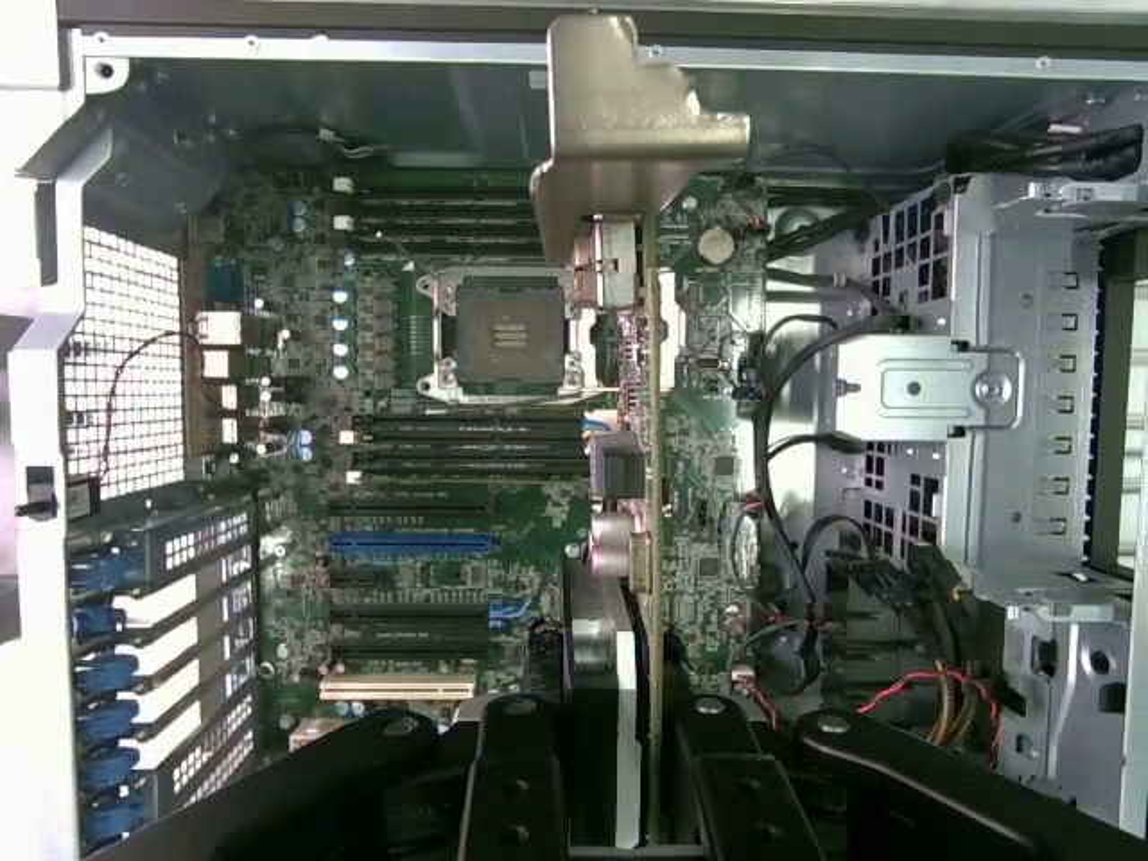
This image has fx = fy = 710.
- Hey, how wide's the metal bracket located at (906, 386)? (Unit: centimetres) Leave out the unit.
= 4.7
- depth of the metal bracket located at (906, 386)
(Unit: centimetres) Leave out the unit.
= 31.9
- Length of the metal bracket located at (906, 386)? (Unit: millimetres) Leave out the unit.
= 83
